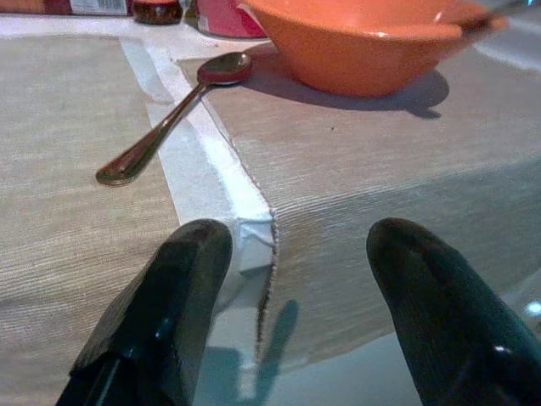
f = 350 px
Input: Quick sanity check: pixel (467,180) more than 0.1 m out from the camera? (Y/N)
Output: Y
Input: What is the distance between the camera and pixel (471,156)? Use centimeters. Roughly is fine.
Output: 20 cm
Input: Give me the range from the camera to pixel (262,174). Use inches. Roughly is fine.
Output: 7 in
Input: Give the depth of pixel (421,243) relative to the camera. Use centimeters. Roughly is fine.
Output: 8 cm
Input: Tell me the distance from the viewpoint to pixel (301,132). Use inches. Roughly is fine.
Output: 8 in
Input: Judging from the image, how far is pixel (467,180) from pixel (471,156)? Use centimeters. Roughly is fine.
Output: 2 cm
